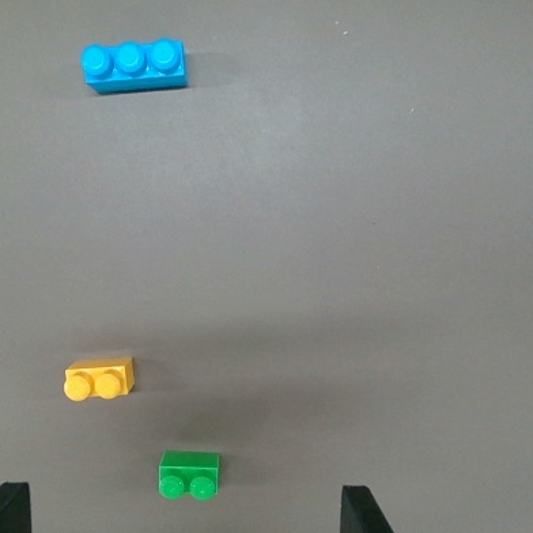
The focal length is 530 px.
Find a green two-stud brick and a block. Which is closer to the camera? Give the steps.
Green two-stud brick: at (188, 472), depth ≈ 55.1 cm
Block: at (128, 67), depth ≈ 48.4 cm
Comparison: 48.4 < 55.1
Closer: block
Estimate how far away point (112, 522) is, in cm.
61.0
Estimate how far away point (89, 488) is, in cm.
60.4
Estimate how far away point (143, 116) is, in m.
0.54
